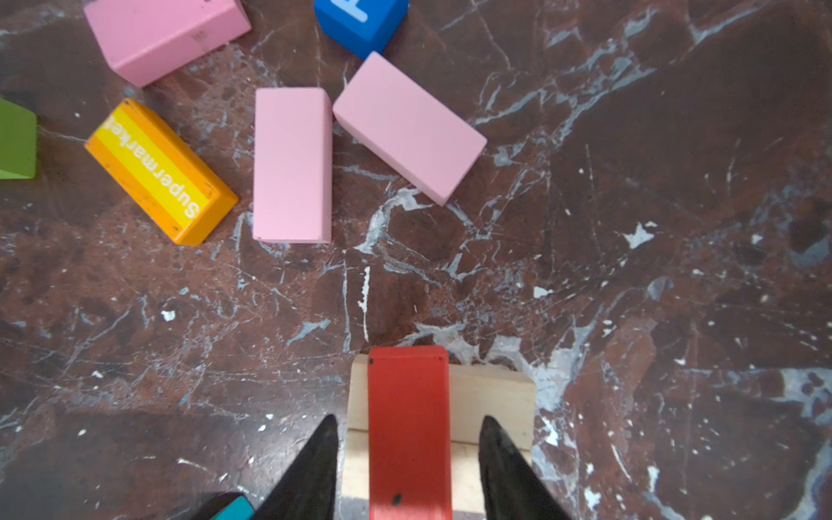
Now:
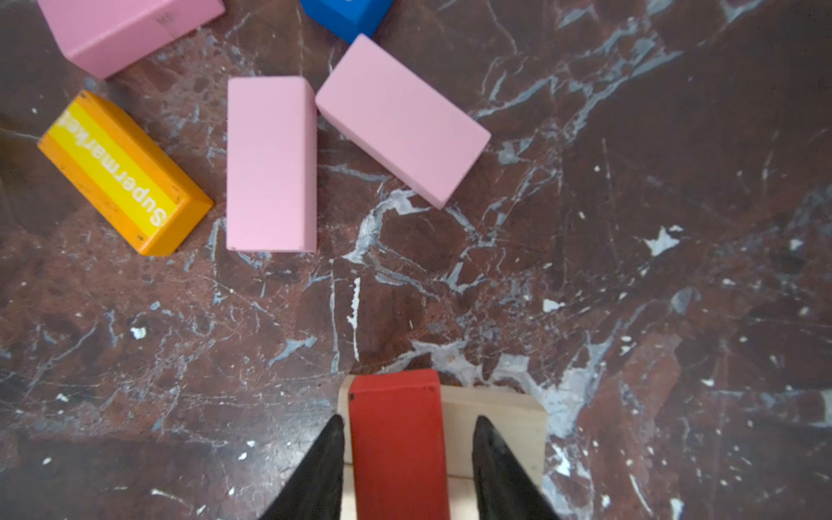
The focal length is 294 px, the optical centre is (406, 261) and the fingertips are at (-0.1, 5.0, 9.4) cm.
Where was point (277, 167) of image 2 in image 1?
[299, 167]
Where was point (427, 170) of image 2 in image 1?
[431, 171]
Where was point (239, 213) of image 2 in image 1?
[265, 208]
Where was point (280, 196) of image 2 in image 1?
[301, 192]
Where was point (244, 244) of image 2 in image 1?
[270, 235]
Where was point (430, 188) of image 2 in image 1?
[433, 187]
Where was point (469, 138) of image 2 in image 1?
[468, 143]
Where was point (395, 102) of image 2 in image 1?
[403, 111]
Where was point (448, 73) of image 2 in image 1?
[449, 85]
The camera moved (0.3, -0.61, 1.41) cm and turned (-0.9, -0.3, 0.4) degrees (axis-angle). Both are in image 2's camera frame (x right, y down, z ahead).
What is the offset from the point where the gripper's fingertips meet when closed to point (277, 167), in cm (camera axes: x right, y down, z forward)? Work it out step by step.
Match in image 1: (299, 167)
Lens distortion: small
With the camera's turn undone = (299, 167) rotated by (0.9, 0.3, -0.4) degrees = (300, 163)
Shift in x = 300 - 277 = 23 px
Pixels from centre = 300 - 406 = -106 px
Depth = (focal length × move right - pixels from centre × move ahead) / shift = (294 × 0.3 - (-106) × 1.41) / 23 = (88.2 - (-149.46)) / 23 = 237.66 / 23 = 10.3 cm
Right of the camera ≈ -4.5 cm
Down from the camera ≈ -3.1 cm
Offset = (right, down, depth) - fingertips = (-4.5, -3.1, 10.3) - (-0.1, 5.0, 9.4) = (-4.4, -8.1, 0.9) cm
Would closing now pinch that exact spot? no
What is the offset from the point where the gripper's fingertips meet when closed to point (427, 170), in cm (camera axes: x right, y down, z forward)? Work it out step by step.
Match in image 1: (431, 171)
Lens distortion: small
With the camera's turn undone = (431, 171) rotated by (0.9, 0.3, -0.4) degrees = (432, 166)
Shift in x = 432 - 427 = 5 px, too small to triangulate
Depth by eye ≈ 10.7 cm
Right of the camera ≈ 0.8 cm
Down from the camera ≈ -3.1 cm
Offset = (right, down, depth) - fingertips = (0.8, -3.1, 10.7) - (-0.1, 5.0, 9.4) = (0.9, -8.1, 1.3) cm
Would closing now pinch that exact spot? no
